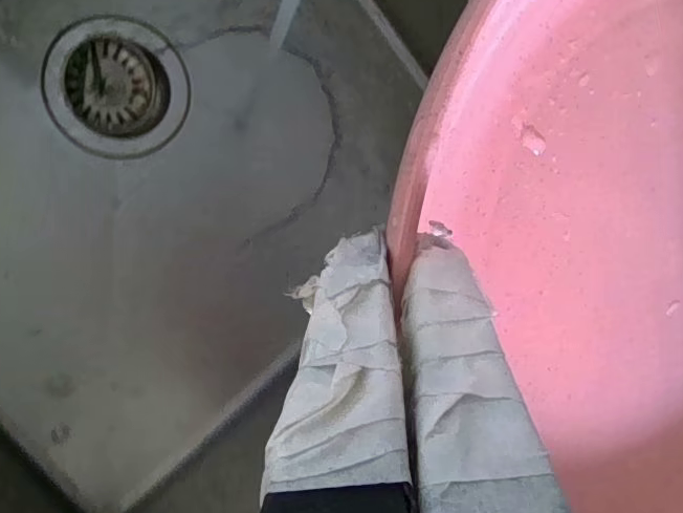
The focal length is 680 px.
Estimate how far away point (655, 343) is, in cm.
19.5
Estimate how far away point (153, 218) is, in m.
0.568
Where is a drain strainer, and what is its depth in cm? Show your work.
Location: (116, 81)
Edge pixels: (43, 73), (188, 102)
Apparent size = sqrt((188 - 43)**2 + (102 - 73)**2) = 148 px
Physical size ~ 11.8 cm
Distance = focal length * physical size / apparent size = 680 * 11.8 / 148 = 54.2 cm
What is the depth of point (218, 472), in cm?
50.5
